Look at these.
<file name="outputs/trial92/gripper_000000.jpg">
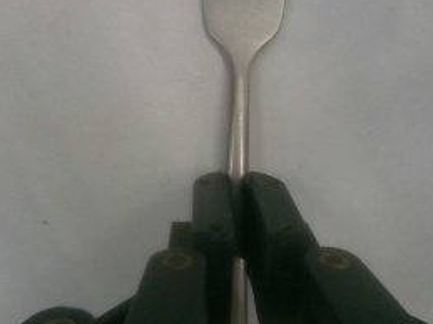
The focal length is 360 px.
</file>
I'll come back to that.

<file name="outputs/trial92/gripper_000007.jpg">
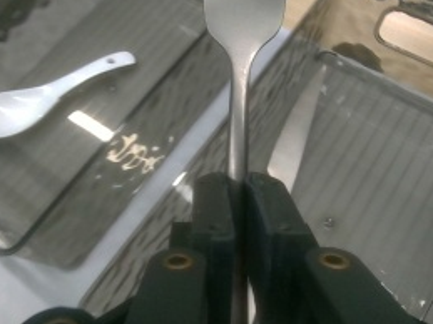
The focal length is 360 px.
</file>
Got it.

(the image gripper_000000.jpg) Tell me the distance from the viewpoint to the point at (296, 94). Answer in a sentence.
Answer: As far as I can tell, the point at (296, 94) is 11.1 cm from the camera.
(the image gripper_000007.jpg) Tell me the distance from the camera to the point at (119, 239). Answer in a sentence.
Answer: The point at (119, 239) appears at a camera distance of 24.5 cm.
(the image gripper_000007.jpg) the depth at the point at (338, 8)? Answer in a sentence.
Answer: Seen from the camera, the point at (338, 8) lies at a depth of 26.4 cm.
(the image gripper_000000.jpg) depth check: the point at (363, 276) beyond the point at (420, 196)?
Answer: no
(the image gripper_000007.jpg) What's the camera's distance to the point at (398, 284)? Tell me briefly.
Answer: The point at (398, 284) is at a depth of 22.5 cm.
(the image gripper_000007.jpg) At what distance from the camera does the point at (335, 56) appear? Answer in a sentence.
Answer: The estimated depth of the point at (335, 56) from the camera is 29.7 cm.
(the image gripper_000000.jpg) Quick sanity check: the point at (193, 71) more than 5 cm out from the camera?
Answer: yes
